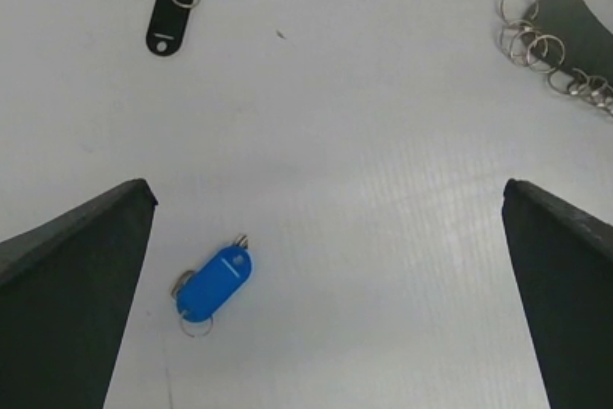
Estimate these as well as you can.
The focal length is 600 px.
Would the blue tag need to be nudged right or left to be horizontally centred in the image? -> right
Is the blue tag less than 1 centimeter in width? -> No
